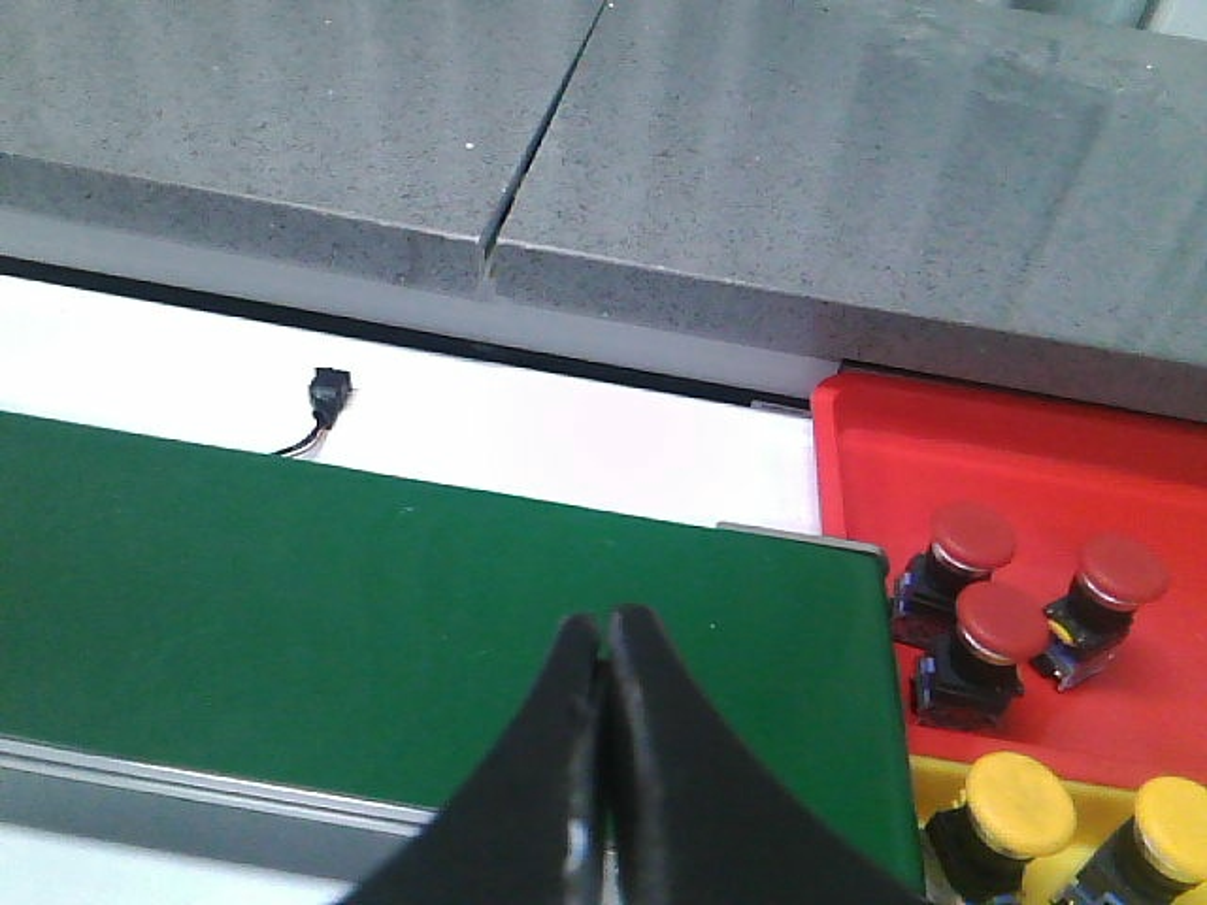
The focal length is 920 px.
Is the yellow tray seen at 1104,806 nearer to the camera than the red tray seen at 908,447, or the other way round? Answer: The yellow tray
